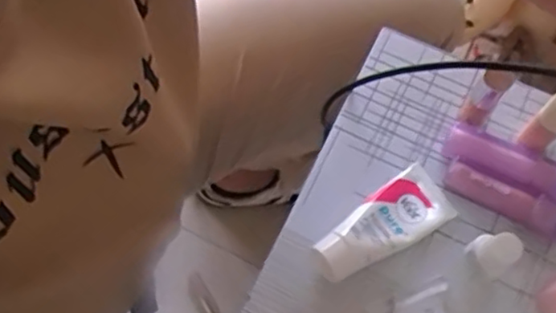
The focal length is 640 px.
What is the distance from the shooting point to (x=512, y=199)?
40.8 centimetres

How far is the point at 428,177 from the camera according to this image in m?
0.435

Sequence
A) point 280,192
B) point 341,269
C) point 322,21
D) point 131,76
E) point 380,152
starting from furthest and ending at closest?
point 280,192
point 322,21
point 380,152
point 341,269
point 131,76

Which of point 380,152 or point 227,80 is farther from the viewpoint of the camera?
point 227,80

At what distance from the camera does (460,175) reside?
0.418 metres

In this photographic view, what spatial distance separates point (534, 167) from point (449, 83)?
8.4 centimetres

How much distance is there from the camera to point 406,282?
416mm

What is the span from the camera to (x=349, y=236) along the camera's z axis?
40.0 cm

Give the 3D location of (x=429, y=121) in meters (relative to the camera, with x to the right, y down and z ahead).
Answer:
(0.107, -0.025, 0.451)

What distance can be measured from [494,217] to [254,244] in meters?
0.683

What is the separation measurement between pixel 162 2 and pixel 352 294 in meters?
0.217

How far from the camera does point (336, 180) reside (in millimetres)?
438

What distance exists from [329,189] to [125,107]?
0.185 metres

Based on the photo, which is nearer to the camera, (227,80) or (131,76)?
(131,76)

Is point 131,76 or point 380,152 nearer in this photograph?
point 131,76

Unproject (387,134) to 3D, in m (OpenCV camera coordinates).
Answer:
(0.077, -0.016, 0.448)

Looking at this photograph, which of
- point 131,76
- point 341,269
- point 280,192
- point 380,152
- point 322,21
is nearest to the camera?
point 131,76

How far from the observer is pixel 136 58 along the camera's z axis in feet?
0.945

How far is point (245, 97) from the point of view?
555mm

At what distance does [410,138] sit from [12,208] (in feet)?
0.886

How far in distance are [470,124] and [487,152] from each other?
0.022 m

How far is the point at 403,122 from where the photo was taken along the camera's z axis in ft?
1.482

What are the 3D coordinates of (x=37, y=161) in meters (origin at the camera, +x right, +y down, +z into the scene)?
(-0.112, 0.002, 0.298)
